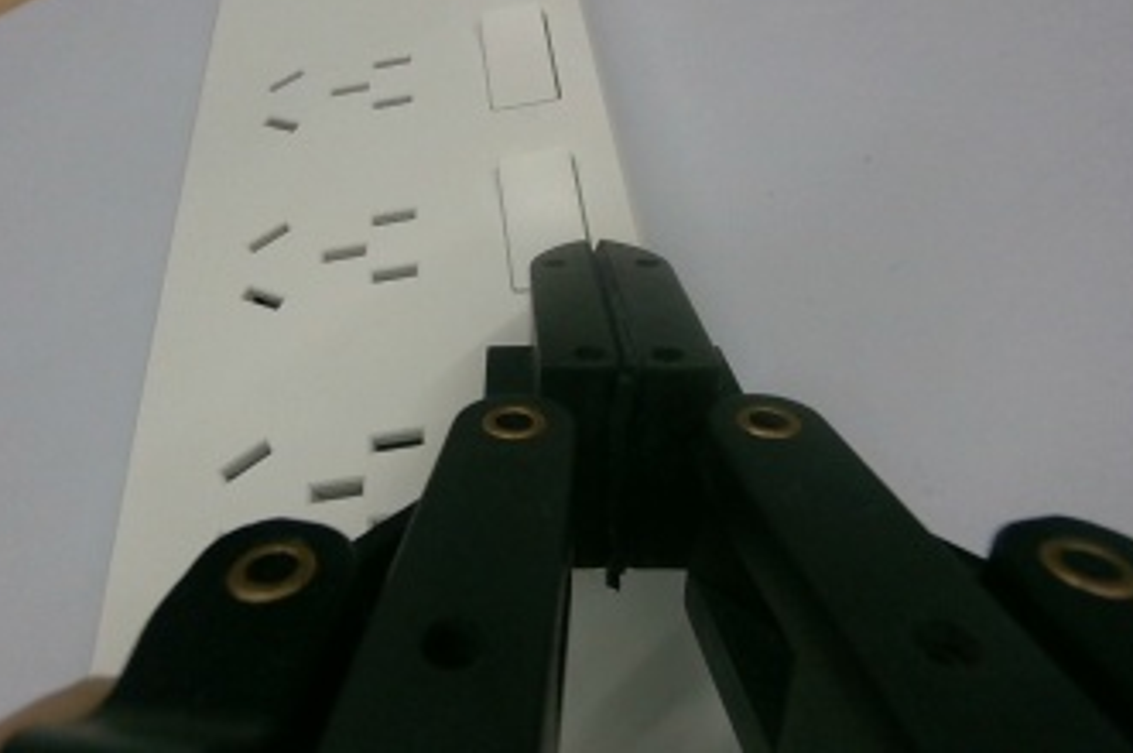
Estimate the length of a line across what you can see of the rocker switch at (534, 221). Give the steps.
Actual span ~ 1.4 cm
Edges: (505, 226), (583, 213)
Apparent span = sqrt((583 - 505)**2 + (226 - 213)**2) = 79 px
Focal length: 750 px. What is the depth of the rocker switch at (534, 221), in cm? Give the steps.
Depth = focal length * actual span / apparent span = 750 * 1.4 / 79 = 13.3 cm
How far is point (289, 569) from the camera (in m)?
0.063
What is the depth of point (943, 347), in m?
0.135
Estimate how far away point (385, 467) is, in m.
0.111
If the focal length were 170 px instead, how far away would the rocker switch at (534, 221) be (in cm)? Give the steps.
Depth = focal length * actual span / apparent span = 170 * 1.4 / 79 = 3.0 cm
